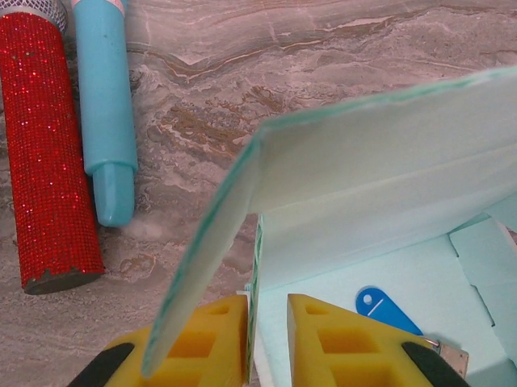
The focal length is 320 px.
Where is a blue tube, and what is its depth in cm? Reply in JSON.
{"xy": [107, 108], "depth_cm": 20.6}
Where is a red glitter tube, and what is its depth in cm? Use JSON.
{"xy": [58, 242], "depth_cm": 16.8}
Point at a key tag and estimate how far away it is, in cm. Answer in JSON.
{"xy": [374, 304], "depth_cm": 20.3}
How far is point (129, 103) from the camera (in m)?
0.22
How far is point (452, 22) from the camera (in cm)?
29.9
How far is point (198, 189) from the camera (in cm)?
22.2
